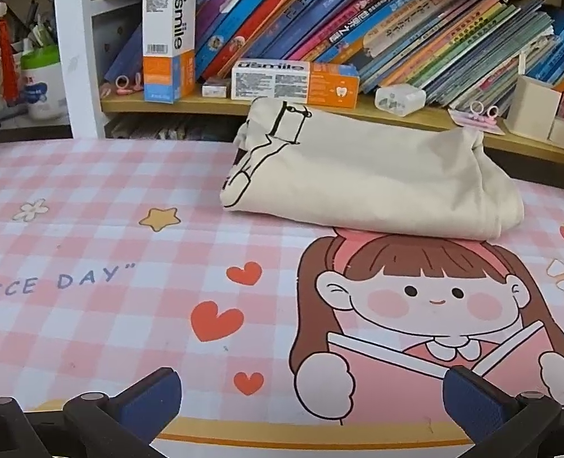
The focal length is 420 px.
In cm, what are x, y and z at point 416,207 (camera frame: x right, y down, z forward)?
(10.4, -1.8, 31.5)

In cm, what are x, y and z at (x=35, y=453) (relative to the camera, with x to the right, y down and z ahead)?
(-4.8, 4.1, 6.1)

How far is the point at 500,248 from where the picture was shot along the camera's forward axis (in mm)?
329

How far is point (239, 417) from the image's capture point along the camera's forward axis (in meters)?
0.201

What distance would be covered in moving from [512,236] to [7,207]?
48.6cm

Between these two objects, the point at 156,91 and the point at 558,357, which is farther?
the point at 156,91

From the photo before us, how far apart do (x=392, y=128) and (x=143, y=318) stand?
30.4cm

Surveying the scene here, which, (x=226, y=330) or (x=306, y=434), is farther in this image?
(x=226, y=330)

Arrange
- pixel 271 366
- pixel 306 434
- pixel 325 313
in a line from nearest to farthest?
pixel 306 434
pixel 271 366
pixel 325 313

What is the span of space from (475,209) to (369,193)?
3.44 inches

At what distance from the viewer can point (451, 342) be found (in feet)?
0.800

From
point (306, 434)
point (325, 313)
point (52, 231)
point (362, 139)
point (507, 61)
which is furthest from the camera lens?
point (507, 61)

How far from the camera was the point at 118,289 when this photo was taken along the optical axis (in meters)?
0.272

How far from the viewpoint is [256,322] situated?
0.254 metres

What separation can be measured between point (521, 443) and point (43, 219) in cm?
38.3

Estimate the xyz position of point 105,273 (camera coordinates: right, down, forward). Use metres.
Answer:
(-0.127, 0.030, 0.284)

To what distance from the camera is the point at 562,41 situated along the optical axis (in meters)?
0.419

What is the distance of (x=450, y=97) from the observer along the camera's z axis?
483 mm

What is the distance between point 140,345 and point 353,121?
0.299 m

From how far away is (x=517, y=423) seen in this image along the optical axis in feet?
0.236

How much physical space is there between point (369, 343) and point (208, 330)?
3.86 inches

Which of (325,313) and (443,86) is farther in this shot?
(443,86)

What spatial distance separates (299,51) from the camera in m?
0.479
